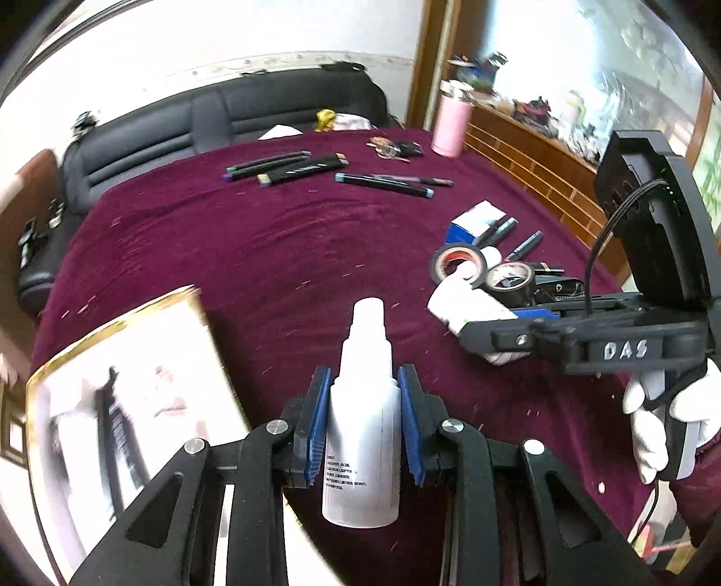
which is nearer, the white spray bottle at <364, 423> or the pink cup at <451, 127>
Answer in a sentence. The white spray bottle is in front.
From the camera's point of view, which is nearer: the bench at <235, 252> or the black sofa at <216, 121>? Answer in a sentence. The bench sits closer.
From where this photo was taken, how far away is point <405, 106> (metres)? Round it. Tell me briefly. Looks like 1.45 metres.
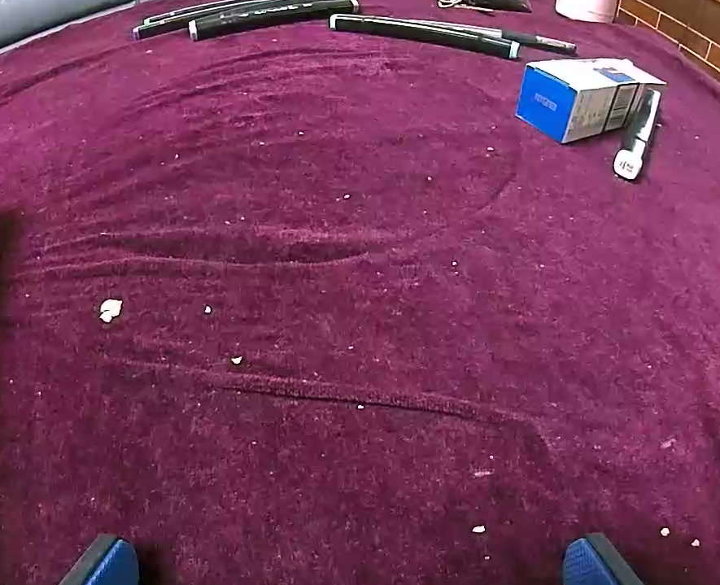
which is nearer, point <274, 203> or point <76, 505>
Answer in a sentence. Point <76, 505> is in front.
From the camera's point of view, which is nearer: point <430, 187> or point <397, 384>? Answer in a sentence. Point <397, 384> sits closer.
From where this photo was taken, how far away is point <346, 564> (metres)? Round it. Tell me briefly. Looks like 0.10 metres.
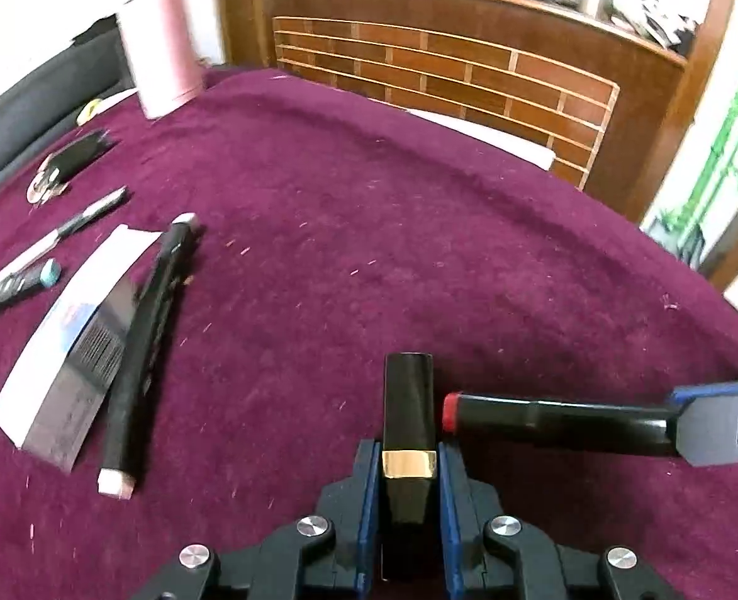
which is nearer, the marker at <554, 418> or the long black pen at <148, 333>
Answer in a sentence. The marker is in front.
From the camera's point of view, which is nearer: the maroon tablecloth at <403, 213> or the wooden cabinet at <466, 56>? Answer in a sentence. The maroon tablecloth sits closer.
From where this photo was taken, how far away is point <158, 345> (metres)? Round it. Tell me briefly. Looks like 0.16 metres.
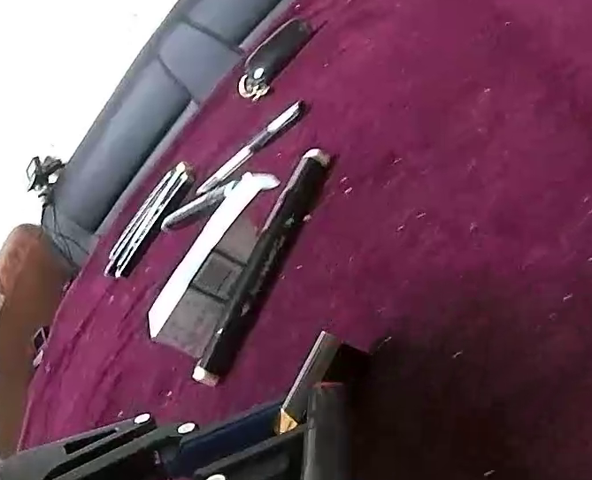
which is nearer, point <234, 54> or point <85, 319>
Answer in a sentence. Point <85, 319> is in front.
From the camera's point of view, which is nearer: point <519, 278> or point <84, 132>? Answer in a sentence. Point <519, 278> sits closer.
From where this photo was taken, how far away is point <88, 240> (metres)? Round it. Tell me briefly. Looks like 1.81 metres.
